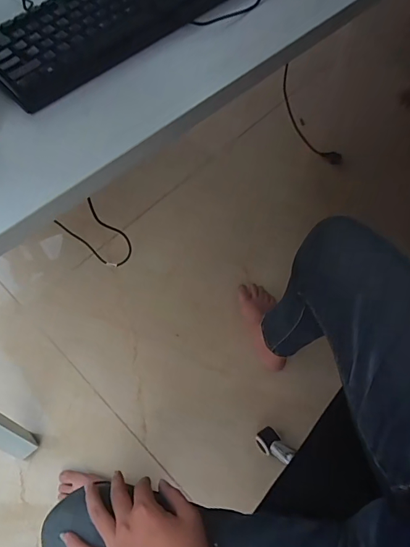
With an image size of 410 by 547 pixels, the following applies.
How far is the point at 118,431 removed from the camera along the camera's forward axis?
3.163 feet

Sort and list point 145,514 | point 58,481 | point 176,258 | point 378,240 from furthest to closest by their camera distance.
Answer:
point 176,258
point 58,481
point 378,240
point 145,514

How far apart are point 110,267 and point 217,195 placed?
1.301 feet

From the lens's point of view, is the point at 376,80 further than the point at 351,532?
Yes

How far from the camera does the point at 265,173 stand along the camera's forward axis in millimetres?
1307

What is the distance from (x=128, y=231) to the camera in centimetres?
121.9

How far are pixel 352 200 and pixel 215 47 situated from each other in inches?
39.52

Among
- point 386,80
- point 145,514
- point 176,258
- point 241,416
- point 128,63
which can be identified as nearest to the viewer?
point 145,514

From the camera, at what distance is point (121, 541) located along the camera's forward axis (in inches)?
15.12

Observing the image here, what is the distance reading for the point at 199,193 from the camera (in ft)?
4.183

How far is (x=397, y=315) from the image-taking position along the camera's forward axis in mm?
550

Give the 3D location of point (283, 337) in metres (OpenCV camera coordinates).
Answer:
(0.157, 0.135, 0.874)

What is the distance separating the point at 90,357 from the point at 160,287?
11.27 inches

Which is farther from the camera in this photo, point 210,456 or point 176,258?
point 176,258

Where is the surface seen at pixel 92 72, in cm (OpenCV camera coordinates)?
(-12.5, -22.0, 44.9)

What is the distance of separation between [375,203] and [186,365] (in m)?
0.800

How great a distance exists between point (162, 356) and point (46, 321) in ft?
1.137

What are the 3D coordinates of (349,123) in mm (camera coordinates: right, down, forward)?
(476, -500, 1486)

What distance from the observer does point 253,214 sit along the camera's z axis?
1.310 metres

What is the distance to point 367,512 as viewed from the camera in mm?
491

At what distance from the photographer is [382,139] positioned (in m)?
1.583

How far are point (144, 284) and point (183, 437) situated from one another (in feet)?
1.433
